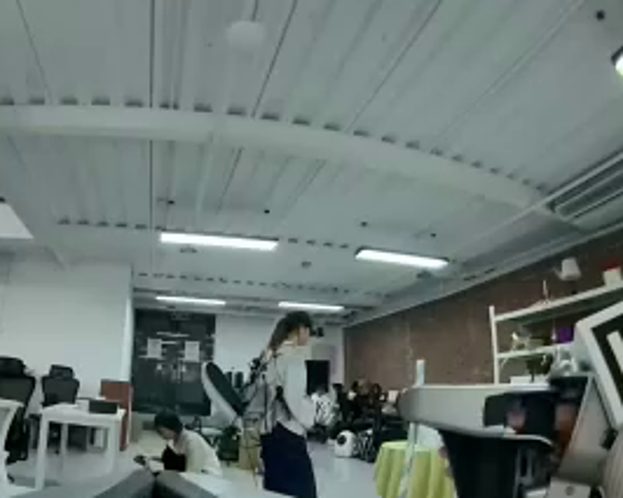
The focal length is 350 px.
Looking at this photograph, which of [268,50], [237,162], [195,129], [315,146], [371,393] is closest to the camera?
[268,50]

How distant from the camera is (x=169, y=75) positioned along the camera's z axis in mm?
2110

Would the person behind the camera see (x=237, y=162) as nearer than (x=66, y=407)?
No

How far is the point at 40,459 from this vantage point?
164.7cm

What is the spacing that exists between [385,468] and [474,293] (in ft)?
12.280

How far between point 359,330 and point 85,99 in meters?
6.056

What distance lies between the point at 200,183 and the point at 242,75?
1176mm

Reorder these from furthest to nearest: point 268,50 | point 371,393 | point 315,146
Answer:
point 371,393
point 315,146
point 268,50

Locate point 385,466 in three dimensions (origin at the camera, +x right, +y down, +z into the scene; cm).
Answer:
(63.1, 149.1, 240.5)

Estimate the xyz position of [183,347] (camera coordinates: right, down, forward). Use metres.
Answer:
(-1.904, 1.538, 5.149)

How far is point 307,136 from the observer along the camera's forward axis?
2733 millimetres

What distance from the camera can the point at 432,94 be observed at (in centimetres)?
258.1

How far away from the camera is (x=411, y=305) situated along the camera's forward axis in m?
6.152

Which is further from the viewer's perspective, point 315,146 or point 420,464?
point 315,146

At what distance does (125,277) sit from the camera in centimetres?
469.1

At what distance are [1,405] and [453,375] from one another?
5.640 meters

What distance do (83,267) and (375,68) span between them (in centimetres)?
448.1

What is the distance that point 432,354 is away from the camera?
18.910 feet

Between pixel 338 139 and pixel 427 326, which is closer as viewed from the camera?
pixel 338 139

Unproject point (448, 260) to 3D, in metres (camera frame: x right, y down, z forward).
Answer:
(1.658, 0.114, 4.599)

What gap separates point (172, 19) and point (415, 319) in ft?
18.494

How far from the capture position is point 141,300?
5.071 metres

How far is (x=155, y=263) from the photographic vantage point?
16.475ft
